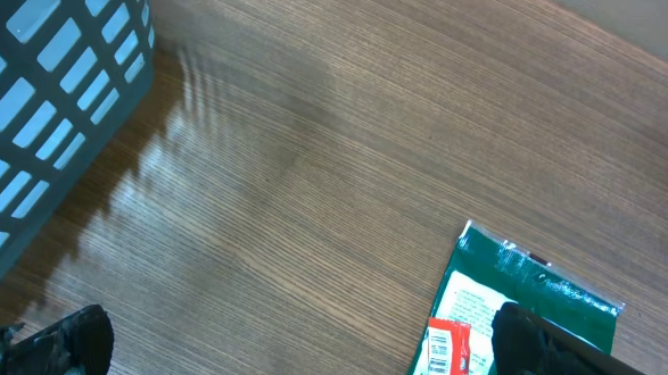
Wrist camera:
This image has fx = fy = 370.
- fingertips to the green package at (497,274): 25cm
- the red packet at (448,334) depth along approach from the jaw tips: 13cm
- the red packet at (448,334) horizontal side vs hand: right
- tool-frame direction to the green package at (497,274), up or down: down
